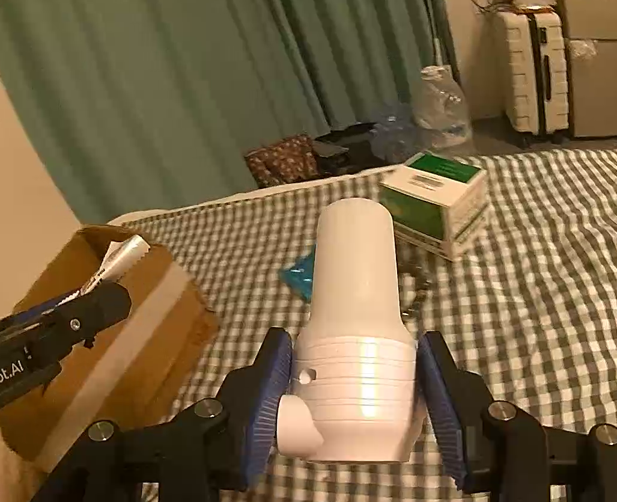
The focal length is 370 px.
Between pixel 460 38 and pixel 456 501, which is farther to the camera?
pixel 460 38

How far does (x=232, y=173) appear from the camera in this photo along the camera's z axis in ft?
4.817

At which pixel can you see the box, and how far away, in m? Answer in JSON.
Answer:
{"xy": [157, 321], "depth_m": 0.345}

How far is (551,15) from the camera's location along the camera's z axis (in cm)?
102.2

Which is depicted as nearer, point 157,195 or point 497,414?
point 497,414

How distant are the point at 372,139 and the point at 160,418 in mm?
1510

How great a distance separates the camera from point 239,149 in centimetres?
154.3

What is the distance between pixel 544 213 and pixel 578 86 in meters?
1.362

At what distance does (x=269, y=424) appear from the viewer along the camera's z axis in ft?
0.283

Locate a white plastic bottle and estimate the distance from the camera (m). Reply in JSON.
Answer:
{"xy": [355, 321], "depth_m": 0.109}

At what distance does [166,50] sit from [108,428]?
1.338 metres

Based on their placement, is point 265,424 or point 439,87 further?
point 439,87

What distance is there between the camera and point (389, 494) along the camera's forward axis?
22.9 centimetres

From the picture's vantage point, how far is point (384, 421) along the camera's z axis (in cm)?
9.1

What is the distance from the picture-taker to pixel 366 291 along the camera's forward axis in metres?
0.118

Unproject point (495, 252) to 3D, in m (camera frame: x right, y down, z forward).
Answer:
(0.198, 0.003, 0.357)

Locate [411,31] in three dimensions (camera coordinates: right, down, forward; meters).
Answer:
(0.518, -1.169, 1.662)

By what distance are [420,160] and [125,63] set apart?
0.996 metres

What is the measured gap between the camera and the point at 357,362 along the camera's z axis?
0.329 ft
